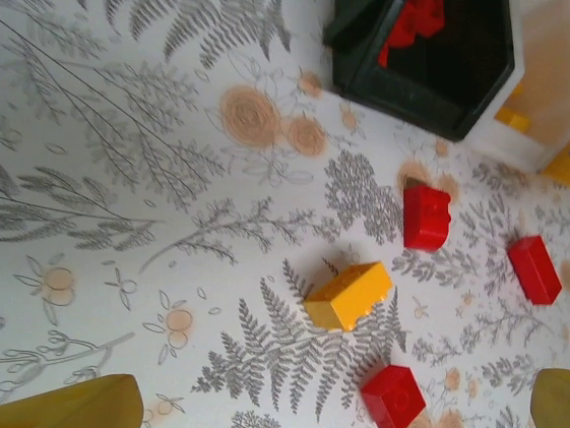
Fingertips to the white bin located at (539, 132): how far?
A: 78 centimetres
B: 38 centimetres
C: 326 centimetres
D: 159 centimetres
B
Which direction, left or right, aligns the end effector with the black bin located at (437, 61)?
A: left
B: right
B
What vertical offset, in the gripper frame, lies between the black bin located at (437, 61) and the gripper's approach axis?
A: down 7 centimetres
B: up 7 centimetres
B
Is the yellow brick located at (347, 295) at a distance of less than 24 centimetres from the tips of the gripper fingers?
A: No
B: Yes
B
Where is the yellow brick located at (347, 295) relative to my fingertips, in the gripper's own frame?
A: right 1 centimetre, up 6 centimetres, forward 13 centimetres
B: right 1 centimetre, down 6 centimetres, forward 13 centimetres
B
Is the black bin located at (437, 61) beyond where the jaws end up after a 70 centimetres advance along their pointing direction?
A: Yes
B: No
B
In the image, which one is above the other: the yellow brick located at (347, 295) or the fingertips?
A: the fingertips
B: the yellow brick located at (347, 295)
B
